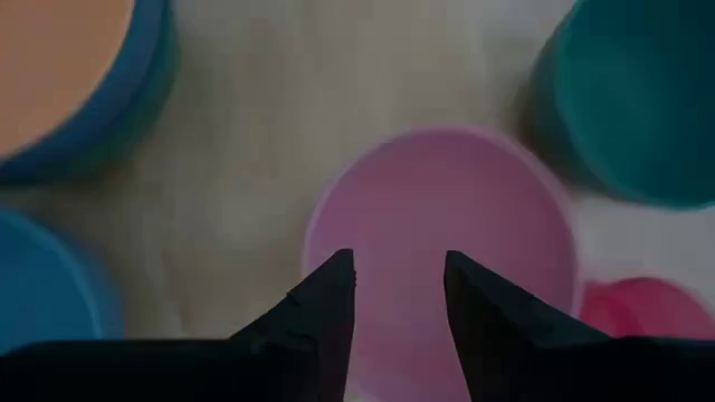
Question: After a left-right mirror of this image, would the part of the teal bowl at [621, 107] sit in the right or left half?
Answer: left

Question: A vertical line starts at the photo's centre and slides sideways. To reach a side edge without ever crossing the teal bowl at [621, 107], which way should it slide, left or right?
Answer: left

